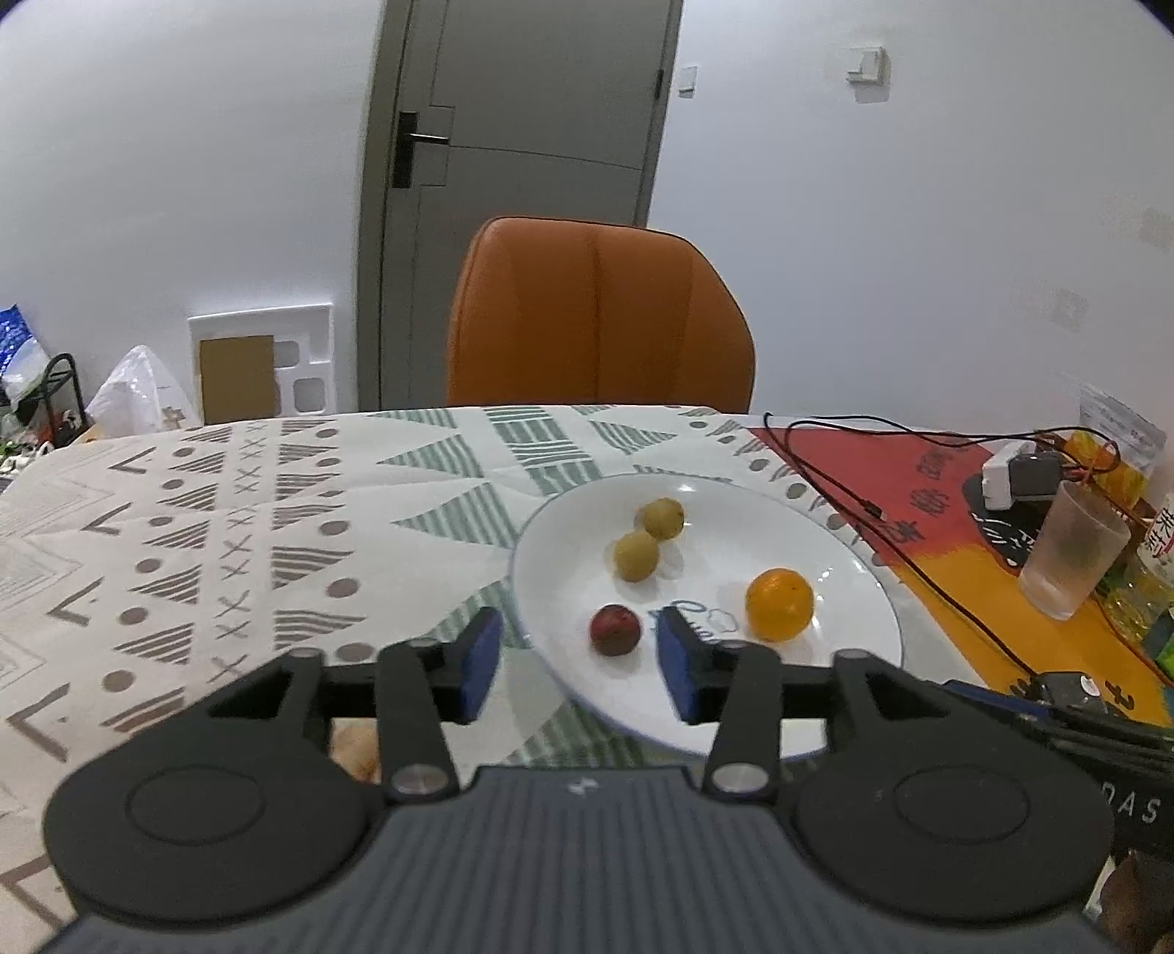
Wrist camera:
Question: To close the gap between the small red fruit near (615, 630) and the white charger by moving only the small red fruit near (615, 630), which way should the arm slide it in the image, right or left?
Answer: right

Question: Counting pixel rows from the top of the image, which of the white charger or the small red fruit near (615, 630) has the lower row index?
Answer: the white charger

